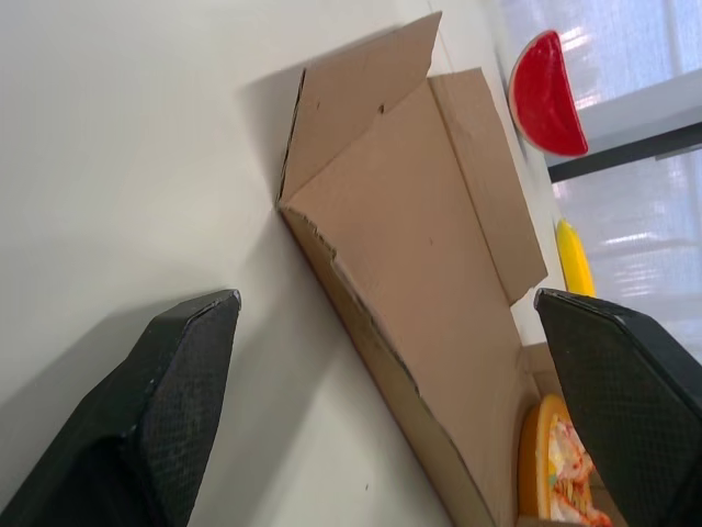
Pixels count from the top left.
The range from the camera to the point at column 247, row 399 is 0.100 m.
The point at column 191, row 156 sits 0.101 m from the camera.
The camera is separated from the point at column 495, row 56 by 0.488 m.
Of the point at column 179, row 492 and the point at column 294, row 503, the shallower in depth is the point at column 179, row 492.
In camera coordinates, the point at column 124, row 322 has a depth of 0.083 m.
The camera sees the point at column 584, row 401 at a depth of 0.082 m.
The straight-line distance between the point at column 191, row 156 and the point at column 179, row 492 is 0.071 m.
